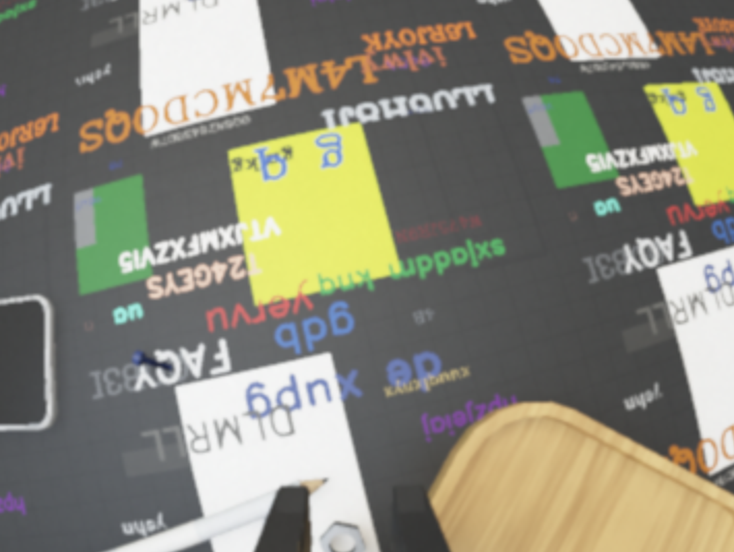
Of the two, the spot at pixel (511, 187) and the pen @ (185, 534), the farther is the spot at pixel (511, 187).
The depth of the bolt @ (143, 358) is 24.0 cm.
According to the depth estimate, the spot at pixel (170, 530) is 21.8 cm from the camera.
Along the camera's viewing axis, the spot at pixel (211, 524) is 21.7 cm out.
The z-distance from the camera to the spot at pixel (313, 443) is 23.9 cm.
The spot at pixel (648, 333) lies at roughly 25.8 cm from the camera.
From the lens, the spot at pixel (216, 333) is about 25.0 cm away.
